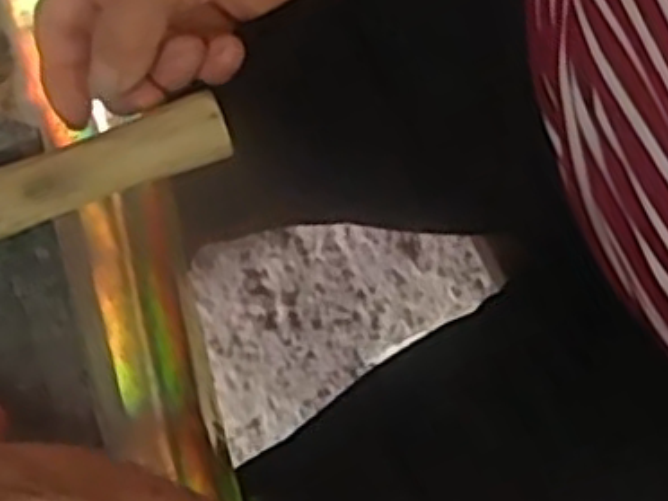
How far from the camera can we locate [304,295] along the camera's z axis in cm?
94.9

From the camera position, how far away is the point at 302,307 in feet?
3.11

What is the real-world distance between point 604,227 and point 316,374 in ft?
1.92

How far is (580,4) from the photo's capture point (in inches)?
12.81

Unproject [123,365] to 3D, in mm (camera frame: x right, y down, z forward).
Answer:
(-84, 45, 410)

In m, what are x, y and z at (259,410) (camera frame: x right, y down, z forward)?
(-0.067, 0.140, 0.929)

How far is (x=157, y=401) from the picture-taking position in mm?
410

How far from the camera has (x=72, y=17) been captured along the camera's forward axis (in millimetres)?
357

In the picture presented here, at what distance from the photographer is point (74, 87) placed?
371 mm

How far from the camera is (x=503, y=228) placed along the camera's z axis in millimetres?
503

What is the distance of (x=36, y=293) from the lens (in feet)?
1.14

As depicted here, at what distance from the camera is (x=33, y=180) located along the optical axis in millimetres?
339

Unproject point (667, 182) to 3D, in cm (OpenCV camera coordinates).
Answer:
(10.5, -2.2, 33.0)
